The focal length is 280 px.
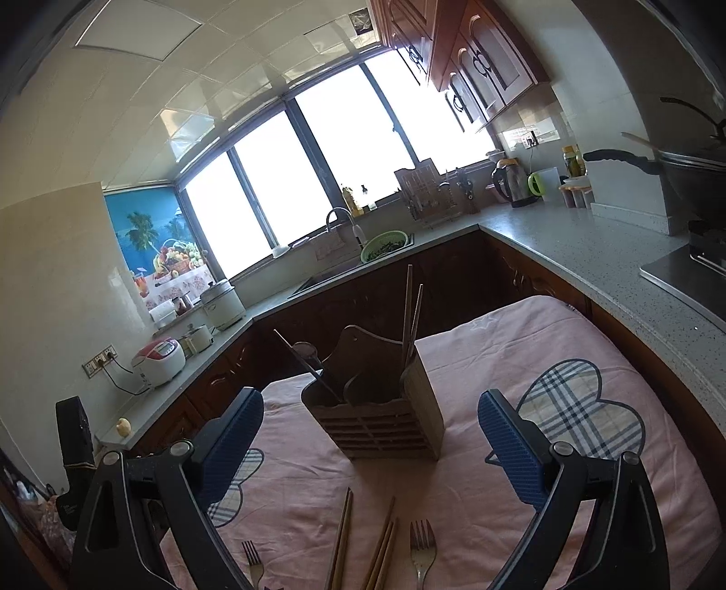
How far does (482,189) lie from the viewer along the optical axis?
147.6cm

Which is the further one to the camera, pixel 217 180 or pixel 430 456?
pixel 217 180

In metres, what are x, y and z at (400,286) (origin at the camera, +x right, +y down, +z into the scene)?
(0.151, -0.116, 1.318)

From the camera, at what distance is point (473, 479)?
244mm

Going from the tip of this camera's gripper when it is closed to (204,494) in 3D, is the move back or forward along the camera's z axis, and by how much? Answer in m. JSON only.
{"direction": "back", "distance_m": 0.071}

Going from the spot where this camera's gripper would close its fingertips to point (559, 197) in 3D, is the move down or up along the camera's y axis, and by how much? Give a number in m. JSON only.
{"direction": "up", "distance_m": 0.498}

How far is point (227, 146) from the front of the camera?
1.747m

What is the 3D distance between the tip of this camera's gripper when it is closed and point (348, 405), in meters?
0.179

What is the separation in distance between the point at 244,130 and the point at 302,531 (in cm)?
237.2

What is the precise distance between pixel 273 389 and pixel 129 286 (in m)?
1.454

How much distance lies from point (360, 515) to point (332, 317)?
3.966 ft

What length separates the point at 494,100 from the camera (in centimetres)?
80.9

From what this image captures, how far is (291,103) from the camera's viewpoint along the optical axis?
158.3 centimetres

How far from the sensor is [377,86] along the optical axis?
4.837ft

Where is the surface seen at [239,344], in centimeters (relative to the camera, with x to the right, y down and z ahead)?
(-68.9, 17.9, 137.4)

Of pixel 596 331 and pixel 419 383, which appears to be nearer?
pixel 419 383

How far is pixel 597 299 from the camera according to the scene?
334 mm

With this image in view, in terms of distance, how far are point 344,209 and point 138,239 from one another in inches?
59.57

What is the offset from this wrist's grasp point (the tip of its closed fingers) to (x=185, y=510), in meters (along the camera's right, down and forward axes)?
(-0.043, 0.010, -0.088)

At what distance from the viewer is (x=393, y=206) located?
1.675m

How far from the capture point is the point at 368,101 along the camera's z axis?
154.0cm

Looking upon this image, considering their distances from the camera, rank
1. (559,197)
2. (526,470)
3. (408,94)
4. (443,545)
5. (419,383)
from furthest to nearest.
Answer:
(408,94), (559,197), (419,383), (443,545), (526,470)

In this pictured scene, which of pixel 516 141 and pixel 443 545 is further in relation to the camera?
pixel 516 141

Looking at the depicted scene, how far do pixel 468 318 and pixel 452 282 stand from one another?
0.661ft

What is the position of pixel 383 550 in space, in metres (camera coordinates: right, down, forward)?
(0.015, 0.238, 0.202)

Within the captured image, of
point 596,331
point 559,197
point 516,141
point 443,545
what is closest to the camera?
point 443,545

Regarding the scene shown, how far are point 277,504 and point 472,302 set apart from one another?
1.195m
